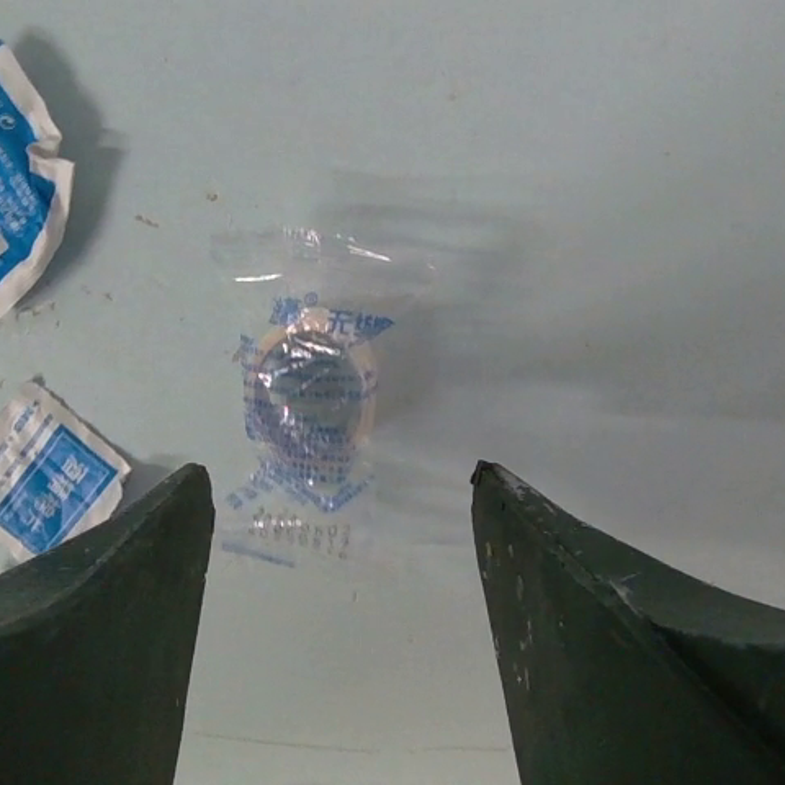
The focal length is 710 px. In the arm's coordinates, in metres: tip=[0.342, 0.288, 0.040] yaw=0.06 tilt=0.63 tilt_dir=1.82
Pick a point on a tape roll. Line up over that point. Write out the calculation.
Tape roll: at (309, 375)
Where the gripper would land: (354, 437)
Error right in the image ≈ -0.011 m
Error up in the image ≈ 0.015 m
Image right, in the arm's axes = (cos(yaw), sin(yaw)) = (cos(0.06), sin(0.06)) = (0.998, 0.060)
Image up, in the arm's axes = (-sin(yaw), cos(yaw)) = (-0.060, 0.998)
Move = error right * image right + error up * image up = -0.011 * (0.998, 0.060) + 0.015 * (-0.060, 0.998) = (-0.012, 0.014) m
Target = tip + move = (0.342, 0.288) + (-0.012, 0.014) = (0.330, 0.302) m
Distance to move = sqrt((-0.012)^2 + 0.014^2) = 0.018 m
Lined up before the move (within 0.02 m)? 0.018 < 0.02, so yes
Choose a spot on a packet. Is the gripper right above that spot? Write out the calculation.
Packet: at (35, 486)
Where the gripper would land: (354, 437)
Error right in the image ≈ -0.089 m
Error up in the image ≈ -0.020 m
Image right, in the arm's axes = (cos(yaw), sin(yaw)) = (cos(0.06), sin(0.06)) = (0.998, 0.060)
Image up, in the arm's axes = (-sin(yaw), cos(yaw)) = (-0.060, 0.998)
Move = error right * image right + error up * image up = -0.089 * (0.998, 0.060) + (-0.020) * (-0.060, 0.998) = (-0.088, -0.025) m
Target = tip + move = (0.342, 0.288) + (-0.088, -0.025) = (0.254, 0.263) m
Distance to move = sqrt((-0.088)^2 + (-0.025)^2) = 0.091 m
Lined up (within 0.02 m)? 0.091 >= 0.02, so no
